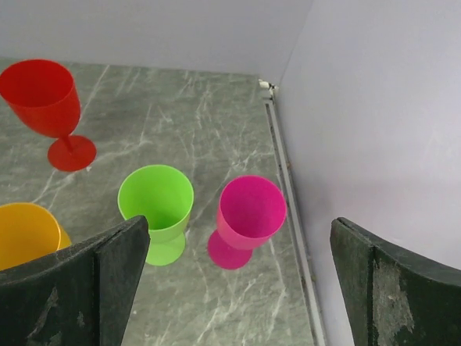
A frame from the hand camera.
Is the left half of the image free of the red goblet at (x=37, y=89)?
no
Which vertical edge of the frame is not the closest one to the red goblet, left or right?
right
